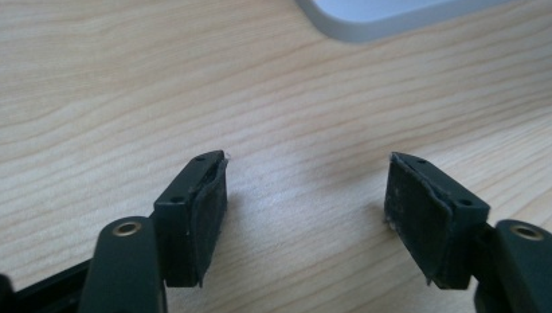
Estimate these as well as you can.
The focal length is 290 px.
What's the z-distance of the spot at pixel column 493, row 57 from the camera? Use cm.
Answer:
14.8 centimetres
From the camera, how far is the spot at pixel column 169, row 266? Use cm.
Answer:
6.8 centimetres
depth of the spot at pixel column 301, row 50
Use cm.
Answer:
15.1 centimetres
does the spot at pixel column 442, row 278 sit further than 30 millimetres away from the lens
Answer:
yes
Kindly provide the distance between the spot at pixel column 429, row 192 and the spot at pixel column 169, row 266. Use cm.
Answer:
6.5 centimetres
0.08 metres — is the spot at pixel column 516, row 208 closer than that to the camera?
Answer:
no
